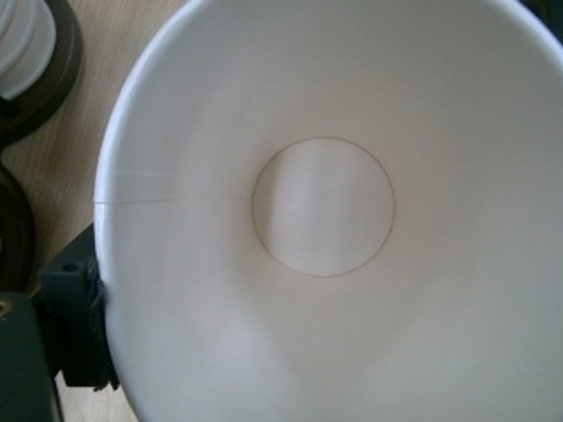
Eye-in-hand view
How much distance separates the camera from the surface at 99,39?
19.7 cm.
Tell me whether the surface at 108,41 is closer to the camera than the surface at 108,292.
No.
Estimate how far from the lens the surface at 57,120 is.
18.6 cm.
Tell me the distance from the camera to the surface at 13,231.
16.2 cm.
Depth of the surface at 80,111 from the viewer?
18.8 cm.
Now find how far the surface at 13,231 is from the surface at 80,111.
6.6 cm.
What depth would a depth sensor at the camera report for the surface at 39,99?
17.7 cm.
